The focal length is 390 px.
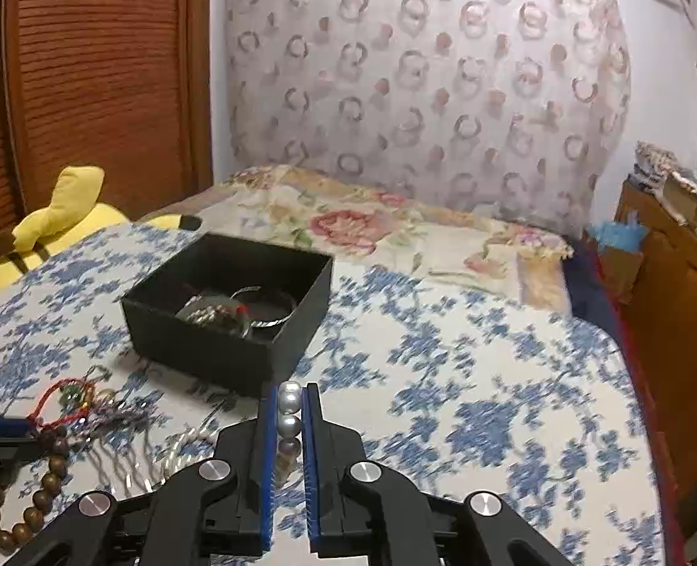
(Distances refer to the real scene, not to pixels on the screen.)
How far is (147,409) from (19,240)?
54.5 centimetres

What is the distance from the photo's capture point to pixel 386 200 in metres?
1.438

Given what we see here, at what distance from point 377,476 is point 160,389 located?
0.748ft

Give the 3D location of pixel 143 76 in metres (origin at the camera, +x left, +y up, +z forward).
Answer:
(0.627, 0.680, 0.983)

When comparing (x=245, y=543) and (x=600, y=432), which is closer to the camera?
(x=245, y=543)

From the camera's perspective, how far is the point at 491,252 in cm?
116.7

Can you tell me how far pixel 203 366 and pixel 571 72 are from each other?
215.6cm

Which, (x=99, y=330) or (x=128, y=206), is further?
(x=128, y=206)

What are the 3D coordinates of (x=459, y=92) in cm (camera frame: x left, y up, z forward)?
(-61.4, 99.4, 180.6)

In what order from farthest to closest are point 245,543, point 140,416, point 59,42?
point 59,42 > point 140,416 > point 245,543

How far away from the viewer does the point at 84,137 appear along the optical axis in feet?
2.734

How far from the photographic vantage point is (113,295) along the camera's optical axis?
0.341 meters

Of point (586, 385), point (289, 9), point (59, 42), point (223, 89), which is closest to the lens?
point (586, 385)

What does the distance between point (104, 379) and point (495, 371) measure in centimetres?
31.5

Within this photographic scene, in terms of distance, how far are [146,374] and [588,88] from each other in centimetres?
220.8

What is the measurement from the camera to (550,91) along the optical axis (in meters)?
1.635

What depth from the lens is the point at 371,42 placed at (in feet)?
5.857

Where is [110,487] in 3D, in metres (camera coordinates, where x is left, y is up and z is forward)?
(0.139, -0.123, 0.175)

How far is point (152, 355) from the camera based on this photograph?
267 mm

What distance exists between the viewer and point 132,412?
22.3 cm

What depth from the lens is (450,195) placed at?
6.863 feet

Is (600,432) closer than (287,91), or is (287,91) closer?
(600,432)

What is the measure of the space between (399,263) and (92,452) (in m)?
0.926
